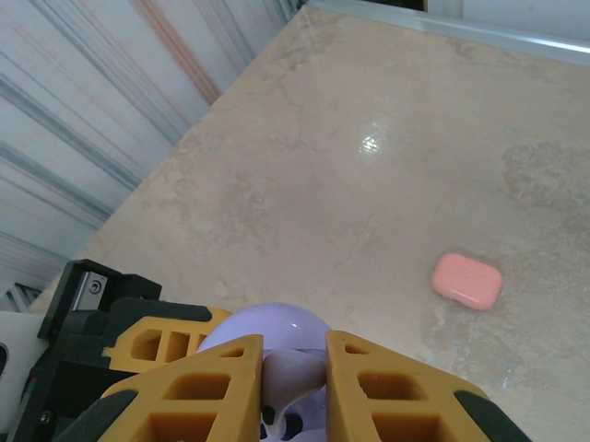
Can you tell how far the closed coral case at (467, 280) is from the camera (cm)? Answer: That's 34.7 centimetres.
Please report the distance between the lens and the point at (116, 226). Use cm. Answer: 58.4 centimetres from the camera.
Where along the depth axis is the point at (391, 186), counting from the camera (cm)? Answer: Close to 44.4 centimetres.
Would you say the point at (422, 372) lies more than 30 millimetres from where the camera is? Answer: Yes.
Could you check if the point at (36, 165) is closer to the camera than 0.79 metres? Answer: Yes.
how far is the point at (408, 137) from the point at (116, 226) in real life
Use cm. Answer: About 46.5 centimetres, straight-line.
